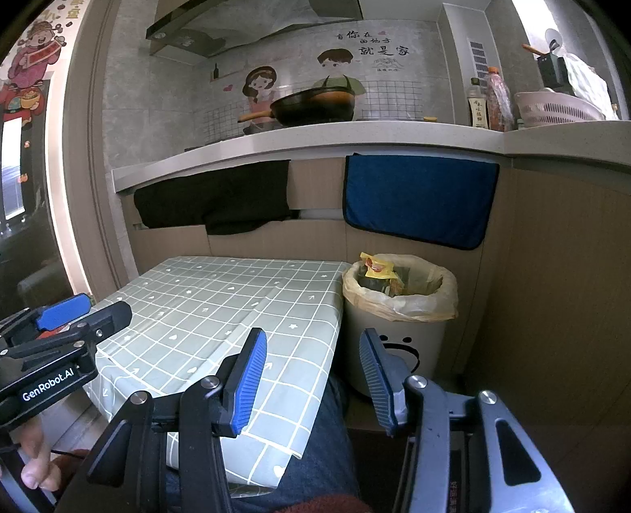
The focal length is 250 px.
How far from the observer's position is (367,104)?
0.97 metres

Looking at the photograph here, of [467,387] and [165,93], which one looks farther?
[165,93]

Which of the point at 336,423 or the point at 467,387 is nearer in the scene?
the point at 336,423

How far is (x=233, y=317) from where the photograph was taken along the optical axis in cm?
43.3

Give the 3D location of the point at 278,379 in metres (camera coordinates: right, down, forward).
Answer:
(-0.048, 0.158, 0.293)

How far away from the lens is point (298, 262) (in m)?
0.67

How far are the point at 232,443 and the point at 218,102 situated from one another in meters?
1.49

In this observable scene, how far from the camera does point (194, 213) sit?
2.375ft

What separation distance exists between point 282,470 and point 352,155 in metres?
0.59

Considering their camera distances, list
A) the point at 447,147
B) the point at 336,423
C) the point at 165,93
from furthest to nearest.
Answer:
the point at 165,93 > the point at 447,147 > the point at 336,423

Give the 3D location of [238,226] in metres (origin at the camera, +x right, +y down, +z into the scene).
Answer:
(-0.223, -0.090, 0.702)

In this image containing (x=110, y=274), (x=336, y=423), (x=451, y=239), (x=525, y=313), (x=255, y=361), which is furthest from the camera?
(x=110, y=274)

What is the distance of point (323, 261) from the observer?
2.218 ft

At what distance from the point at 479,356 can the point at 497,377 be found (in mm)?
142

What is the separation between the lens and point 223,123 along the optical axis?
46.42 inches

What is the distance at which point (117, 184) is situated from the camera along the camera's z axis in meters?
0.79

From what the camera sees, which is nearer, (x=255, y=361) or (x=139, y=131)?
(x=255, y=361)

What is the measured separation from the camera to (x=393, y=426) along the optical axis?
0.06m

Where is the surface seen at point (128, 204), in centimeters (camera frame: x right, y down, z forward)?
(-79.1, -23.1, 83.1)

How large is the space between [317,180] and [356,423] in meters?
0.59

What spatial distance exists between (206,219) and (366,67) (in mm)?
958

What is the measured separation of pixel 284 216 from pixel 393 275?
31.7 cm

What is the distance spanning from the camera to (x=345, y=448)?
0.956 feet
